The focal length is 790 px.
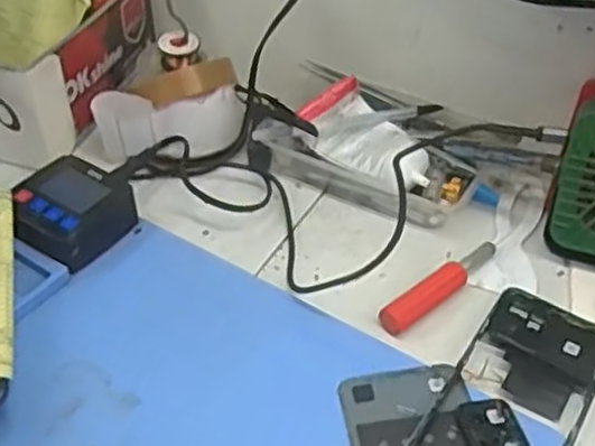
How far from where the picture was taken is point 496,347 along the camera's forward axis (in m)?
0.48

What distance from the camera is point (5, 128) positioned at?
0.58m

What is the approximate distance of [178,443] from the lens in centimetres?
43.5

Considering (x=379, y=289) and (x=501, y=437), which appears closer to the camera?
(x=501, y=437)

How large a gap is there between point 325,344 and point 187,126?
0.676 feet

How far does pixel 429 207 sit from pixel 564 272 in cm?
10.1

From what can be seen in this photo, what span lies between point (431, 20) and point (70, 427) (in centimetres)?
37.9

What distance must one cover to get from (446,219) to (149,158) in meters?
0.22

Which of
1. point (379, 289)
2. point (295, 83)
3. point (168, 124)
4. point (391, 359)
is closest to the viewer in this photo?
point (391, 359)

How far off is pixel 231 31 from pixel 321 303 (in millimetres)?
280

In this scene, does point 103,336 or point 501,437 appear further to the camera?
point 103,336

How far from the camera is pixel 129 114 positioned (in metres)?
0.58

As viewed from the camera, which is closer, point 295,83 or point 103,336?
point 103,336

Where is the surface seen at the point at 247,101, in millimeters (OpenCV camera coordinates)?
(-39, -95, 622)

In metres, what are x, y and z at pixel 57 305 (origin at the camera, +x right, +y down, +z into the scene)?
(-0.150, 0.051, 0.496)

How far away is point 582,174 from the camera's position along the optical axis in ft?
1.65

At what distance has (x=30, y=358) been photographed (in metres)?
0.46

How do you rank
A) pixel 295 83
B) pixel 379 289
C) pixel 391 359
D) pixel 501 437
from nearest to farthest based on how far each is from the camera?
pixel 501 437 < pixel 391 359 < pixel 379 289 < pixel 295 83

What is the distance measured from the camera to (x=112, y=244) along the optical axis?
1.757 ft

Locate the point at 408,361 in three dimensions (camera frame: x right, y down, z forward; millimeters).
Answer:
(66, 83, 474)

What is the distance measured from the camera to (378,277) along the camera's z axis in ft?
1.75

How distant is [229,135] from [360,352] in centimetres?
21.7

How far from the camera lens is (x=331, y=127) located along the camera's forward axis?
0.61 metres
